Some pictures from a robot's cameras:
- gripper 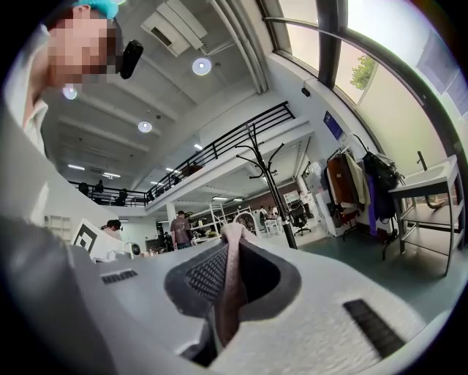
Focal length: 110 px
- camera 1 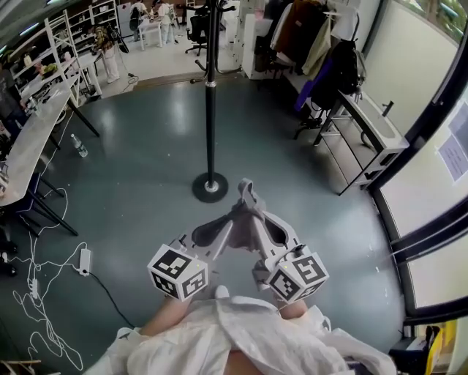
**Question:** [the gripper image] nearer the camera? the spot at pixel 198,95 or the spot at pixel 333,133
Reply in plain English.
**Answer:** From the camera's viewpoint, the closer of the spot at pixel 198,95 and the spot at pixel 333,133 is the spot at pixel 333,133.

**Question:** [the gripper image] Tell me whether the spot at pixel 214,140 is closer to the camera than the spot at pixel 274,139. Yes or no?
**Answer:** No.

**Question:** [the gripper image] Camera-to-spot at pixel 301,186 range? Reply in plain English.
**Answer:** The spot at pixel 301,186 is at a depth of 5.19 m.

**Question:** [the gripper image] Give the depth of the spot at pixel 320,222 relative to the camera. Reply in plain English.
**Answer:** In camera coordinates, the spot at pixel 320,222 has a depth of 3.52 m.

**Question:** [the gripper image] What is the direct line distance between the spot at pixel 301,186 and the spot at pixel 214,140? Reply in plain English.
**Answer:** The actual distance between the spot at pixel 301,186 and the spot at pixel 214,140 is close to 4.69 m.

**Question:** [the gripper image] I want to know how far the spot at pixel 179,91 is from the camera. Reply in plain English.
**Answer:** The estimated depth of the spot at pixel 179,91 from the camera is 3.27 m.

